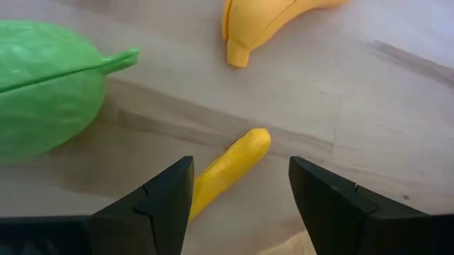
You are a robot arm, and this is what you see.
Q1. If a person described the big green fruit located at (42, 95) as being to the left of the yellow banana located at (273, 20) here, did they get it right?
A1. Yes

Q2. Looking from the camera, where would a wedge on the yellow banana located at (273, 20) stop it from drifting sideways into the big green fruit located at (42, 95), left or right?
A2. Left

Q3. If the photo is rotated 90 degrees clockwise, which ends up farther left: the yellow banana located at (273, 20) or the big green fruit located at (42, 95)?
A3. The big green fruit

